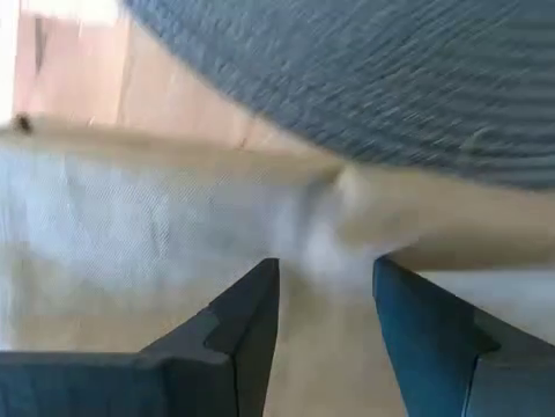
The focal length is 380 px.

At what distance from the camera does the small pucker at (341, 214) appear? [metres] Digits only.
0.119
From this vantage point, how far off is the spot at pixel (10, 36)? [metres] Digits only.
0.144
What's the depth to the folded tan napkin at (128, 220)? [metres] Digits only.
0.136
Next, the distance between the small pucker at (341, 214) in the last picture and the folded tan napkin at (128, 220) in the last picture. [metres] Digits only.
0.075
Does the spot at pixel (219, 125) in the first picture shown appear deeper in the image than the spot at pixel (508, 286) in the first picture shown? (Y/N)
Y
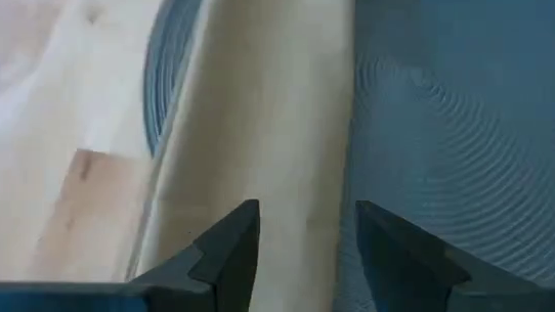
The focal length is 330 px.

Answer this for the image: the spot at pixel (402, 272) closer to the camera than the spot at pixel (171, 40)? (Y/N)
Y
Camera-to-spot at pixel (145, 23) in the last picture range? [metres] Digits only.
0.233
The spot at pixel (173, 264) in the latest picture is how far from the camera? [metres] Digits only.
0.063
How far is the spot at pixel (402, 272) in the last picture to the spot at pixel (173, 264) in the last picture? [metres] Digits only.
0.049
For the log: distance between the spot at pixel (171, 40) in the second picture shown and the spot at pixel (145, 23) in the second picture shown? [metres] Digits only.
0.025
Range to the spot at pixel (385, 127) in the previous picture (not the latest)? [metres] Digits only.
0.121
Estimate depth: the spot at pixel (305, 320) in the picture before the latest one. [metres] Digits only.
0.129
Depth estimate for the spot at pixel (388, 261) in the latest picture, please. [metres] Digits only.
0.080
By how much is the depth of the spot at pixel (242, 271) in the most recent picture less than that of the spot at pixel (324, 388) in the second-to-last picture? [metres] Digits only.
0.055
